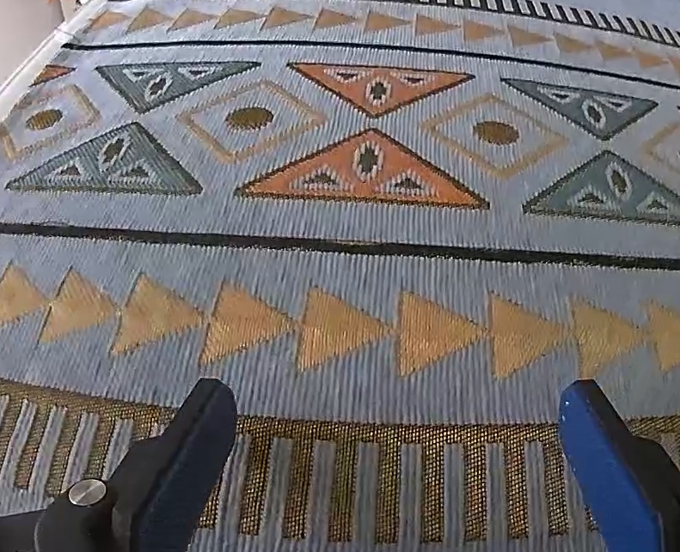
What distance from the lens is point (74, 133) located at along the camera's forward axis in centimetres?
19.8

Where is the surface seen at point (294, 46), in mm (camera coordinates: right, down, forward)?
(-24, -110, 238)

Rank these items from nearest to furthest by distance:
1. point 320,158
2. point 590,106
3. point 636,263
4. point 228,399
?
point 228,399 < point 636,263 < point 320,158 < point 590,106

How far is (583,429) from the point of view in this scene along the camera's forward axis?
0.10 metres

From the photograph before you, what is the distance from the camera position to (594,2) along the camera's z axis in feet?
0.98

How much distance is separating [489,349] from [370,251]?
48mm

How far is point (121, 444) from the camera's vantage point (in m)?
0.12

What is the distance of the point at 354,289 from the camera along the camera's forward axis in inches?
6.05

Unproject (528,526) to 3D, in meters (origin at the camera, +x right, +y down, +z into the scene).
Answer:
(0.044, 0.061, 0.111)

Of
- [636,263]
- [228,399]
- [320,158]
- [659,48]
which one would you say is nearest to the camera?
[228,399]

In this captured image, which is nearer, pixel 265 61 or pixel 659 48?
pixel 265 61

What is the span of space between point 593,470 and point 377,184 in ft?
0.40

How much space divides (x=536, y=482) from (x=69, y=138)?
8.29 inches

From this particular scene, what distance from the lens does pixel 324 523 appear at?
0.11 m

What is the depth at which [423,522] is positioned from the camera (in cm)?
11.3

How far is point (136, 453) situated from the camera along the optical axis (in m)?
0.09

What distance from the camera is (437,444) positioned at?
0.411 feet

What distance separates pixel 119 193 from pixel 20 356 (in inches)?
2.73

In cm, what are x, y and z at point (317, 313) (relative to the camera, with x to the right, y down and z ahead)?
(-0.6, 1.1, 14.9)

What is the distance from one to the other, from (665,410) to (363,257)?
102 mm

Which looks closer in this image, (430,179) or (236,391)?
(236,391)

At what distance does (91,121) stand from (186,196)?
0.07 metres

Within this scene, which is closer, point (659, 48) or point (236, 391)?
point (236, 391)
